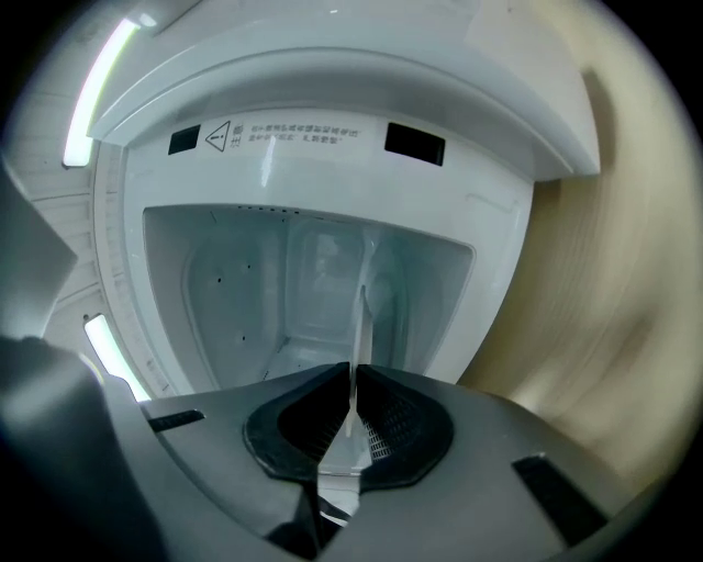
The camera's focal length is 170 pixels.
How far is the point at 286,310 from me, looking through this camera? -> 13.8 in
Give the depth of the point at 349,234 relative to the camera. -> 11.6 in
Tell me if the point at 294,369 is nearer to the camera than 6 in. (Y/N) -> N
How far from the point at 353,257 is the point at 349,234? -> 1.7 in
